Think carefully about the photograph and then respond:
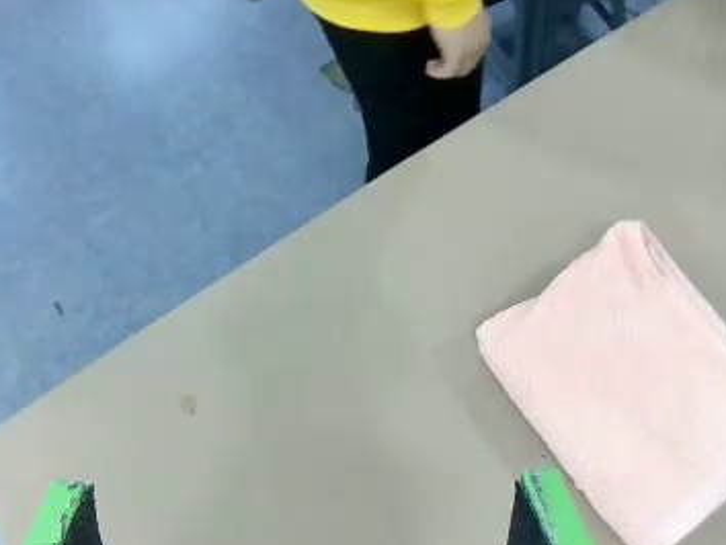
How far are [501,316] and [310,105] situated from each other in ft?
4.56

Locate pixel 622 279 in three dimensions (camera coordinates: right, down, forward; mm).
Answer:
(233, 6, 642)

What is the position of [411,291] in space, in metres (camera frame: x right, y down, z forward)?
(0.048, 0.019, 0.740)

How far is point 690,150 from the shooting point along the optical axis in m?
0.76

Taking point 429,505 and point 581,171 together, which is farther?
point 581,171

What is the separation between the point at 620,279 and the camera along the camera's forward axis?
2.107 feet

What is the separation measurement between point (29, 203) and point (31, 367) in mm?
497

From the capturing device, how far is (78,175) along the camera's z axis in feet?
6.42

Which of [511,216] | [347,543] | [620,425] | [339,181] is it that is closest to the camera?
[620,425]

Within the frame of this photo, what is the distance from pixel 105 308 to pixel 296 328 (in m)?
1.18

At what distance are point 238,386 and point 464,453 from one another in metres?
0.23

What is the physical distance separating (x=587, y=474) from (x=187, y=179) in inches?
59.38

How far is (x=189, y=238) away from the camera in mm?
1813

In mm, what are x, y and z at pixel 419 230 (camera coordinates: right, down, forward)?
(58, -43, 767)

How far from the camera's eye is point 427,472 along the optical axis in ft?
2.19

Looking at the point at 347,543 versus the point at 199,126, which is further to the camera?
the point at 199,126

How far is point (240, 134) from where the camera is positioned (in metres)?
1.93

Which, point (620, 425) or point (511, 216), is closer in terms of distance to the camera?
point (620, 425)

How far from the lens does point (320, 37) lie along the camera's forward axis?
2029mm

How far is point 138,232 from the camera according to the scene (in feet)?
6.06

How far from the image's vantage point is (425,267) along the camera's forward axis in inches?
29.50

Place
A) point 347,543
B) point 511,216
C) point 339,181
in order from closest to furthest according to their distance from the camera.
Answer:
point 347,543, point 511,216, point 339,181

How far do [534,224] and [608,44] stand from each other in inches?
10.42
